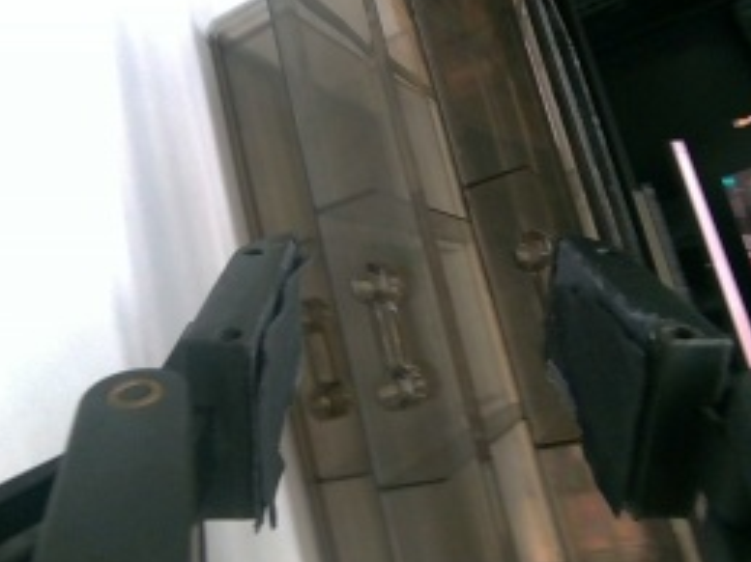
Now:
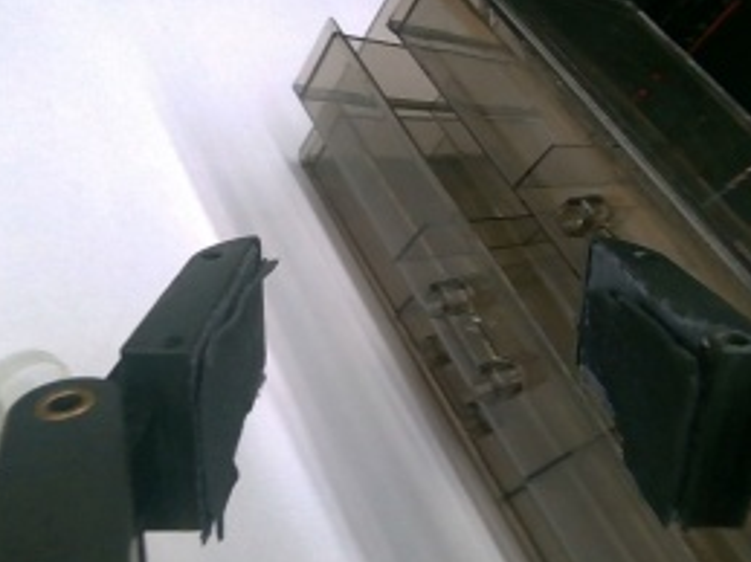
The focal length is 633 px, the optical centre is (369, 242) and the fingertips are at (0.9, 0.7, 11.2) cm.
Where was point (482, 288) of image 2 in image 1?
[407, 279]
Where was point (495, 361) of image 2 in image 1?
[407, 368]
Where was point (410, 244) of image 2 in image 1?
[344, 202]
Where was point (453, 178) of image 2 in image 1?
[399, 146]
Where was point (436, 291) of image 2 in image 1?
[371, 271]
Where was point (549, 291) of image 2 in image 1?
[453, 300]
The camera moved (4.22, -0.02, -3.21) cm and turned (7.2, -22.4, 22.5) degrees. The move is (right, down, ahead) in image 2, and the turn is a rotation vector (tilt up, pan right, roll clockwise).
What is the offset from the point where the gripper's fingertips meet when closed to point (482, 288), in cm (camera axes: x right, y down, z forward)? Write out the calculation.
Same point in image 1: (407, 279)
Lens distortion: small
Without the rotation = (407, 279) rotated by (-7.2, 22.4, -22.5) degrees = (702, 295)
Shift in x = 702 - 482 = 220 px
Pixels from centre = 702 - 369 = 333 px
Depth = (focal length × move right - pixels from centre × move ahead) / shift = (633 × 4.22 - 333 × (-3.21)) / 220 = (2671.26 - (-1068.93)) / 220 = 3740.19 / 220 = 17.0 cm
Right of the camera = (x - centre x) × depth / focal length = (482 - 369) × 17.0 / 633 = 3.0 cm
Down from the camera = (y - centre y) × depth / focal length = (288 - 242) × 17.0 / 633 = 1.2 cm
From the fingertips = (right, down, depth) - fingertips = (3.0, 1.2, 17.0) - (0.9, 0.7, 11.2) = (2.1, 0.5, 5.8) cm
Between the fingers? no
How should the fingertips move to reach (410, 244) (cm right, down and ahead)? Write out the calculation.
Same point in image 1: (344, 202)
Lens distortion: small
Without the rotation = (344, 202) rotated by (-7.2, 22.4, -22.5) degrees = (596, 243)
Shift in x = 596 - 410 = 186 px
Pixels from centre = 596 - 369 = 227 px
Depth = (focal length × move right - pixels from centre × move ahead) / shift = (633 × 4.22 - 227 × (-3.21)) / 186 = (2671.26 - (-728.67)) / 186 = 3399.93 / 186 = 18.3 cm
Right of the camera = (x - centre x) × depth / focal length = (410 - 369) × 18.3 / 633 = 1.2 cm
Down from the camera = (y - centre y) × depth / focal length = (244 - 242) × 18.3 / 633 = 0.1 cm
From the fingertips = (right, down, depth) - fingertips = (1.2, 0.1, 18.3) - (0.9, 0.7, 11.2) = (0.3, -0.6, 7.1) cm
Between the fingers? no
